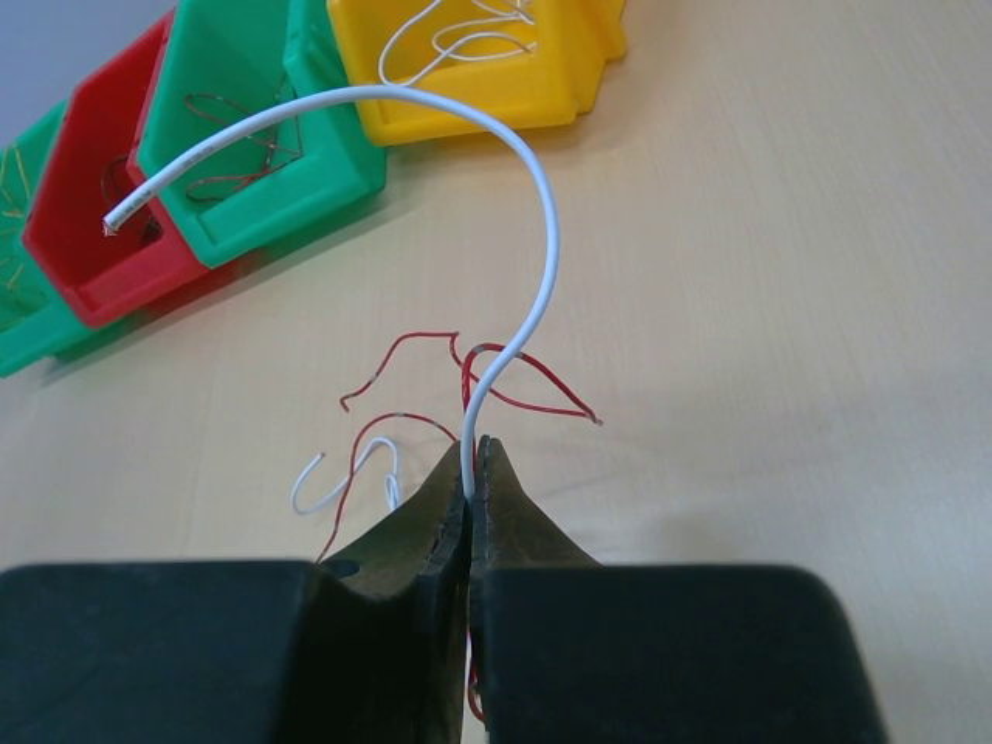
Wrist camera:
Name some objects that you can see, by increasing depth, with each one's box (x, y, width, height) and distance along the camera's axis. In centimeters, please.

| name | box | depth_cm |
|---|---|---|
| red wire | [462, 343, 141, 82] | 22.8 |
| yellow plastic bin | [327, 0, 299, 146] | 24.8 |
| red plastic bin | [23, 12, 185, 315] | 38.3 |
| green plastic bin | [138, 0, 248, 267] | 41.3 |
| green plastic bin | [0, 102, 91, 275] | 41.6 |

